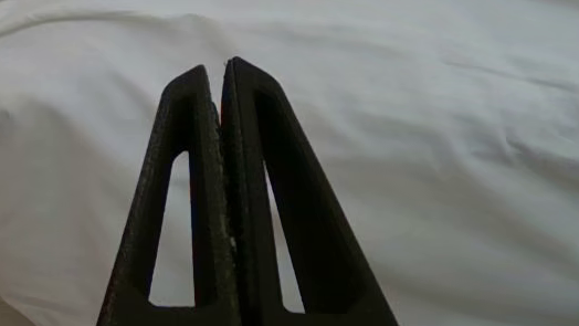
closer: pixel 435,222 or pixel 45,46:
Pixel 45,46
measured depth of pixel 382,214:
41.7 cm
camera depth of pixel 527,67:
39.6 cm
3D distance between pixel 403,60 and pixel 126,83:
14.4 cm
pixel 126,83 distance from lens:
36.9 cm
camera-to-pixel 260,49 distance:
38.2 cm
pixel 45,46 to pixel 435,222 straight line:
23.3 cm
pixel 382,214 distance from pixel 527,67:
10.7 cm
